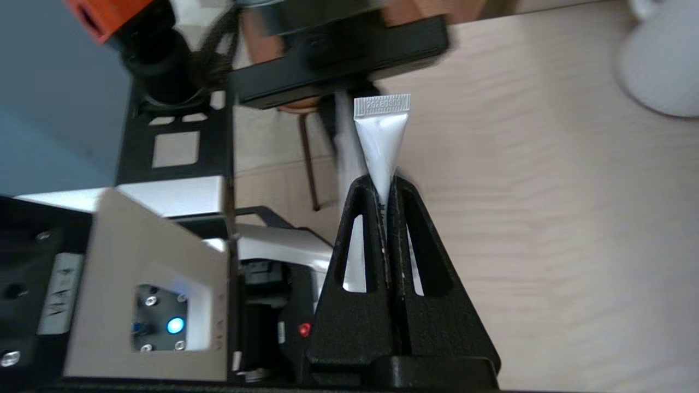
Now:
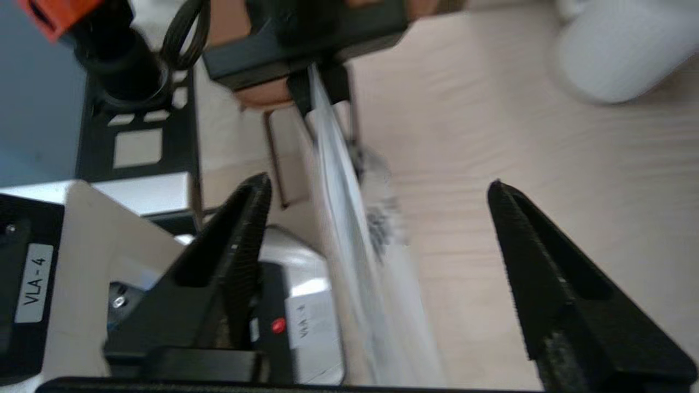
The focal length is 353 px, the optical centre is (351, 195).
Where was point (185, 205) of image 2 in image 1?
[217, 208]
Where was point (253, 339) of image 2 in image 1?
[280, 341]
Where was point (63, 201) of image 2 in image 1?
[94, 208]
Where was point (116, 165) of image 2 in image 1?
[154, 165]
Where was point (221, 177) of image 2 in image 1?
[257, 176]
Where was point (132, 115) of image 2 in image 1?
[171, 118]
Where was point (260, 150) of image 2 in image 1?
[295, 150]
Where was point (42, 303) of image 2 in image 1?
[68, 313]
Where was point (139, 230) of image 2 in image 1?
[169, 236]
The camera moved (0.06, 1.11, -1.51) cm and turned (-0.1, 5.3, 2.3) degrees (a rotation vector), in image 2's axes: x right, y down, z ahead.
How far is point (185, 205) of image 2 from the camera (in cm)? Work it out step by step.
Match in image 1: (217, 208)
Lens distortion: small
Without the rotation = (217, 208) rotated by (0.1, -5.3, -2.3) degrees = (179, 214)
Shift in y = 214 − 205 = 9 px, too small to triangulate
Estimated depth ≈ 44.5 cm
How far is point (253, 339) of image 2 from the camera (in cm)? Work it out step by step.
Match in image 1: (280, 341)
Lens distortion: small
Without the rotation = (280, 341) rotated by (0.1, -5.3, -2.3) degrees = (251, 347)
Shift in y = 347 − 339 = 8 px, too small to triangulate
Estimated depth ≈ 73.9 cm
